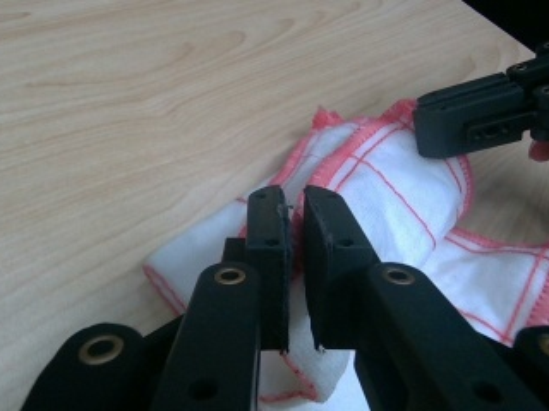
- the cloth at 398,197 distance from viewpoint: 154 millimetres.
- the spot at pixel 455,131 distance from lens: 158 millimetres.
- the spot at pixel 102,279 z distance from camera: 143 millimetres.
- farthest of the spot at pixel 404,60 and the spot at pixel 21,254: The spot at pixel 404,60.
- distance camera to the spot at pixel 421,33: 331 millimetres.
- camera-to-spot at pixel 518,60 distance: 355 millimetres.
